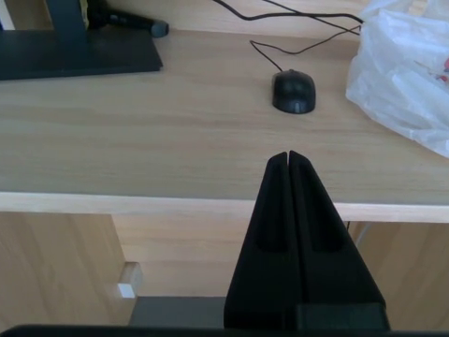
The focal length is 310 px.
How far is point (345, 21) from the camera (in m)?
0.574
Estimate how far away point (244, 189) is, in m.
0.234
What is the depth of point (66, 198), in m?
0.218
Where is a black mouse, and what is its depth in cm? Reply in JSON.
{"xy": [295, 90], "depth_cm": 34.5}
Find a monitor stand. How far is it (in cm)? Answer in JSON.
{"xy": [65, 51], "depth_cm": 41.9}
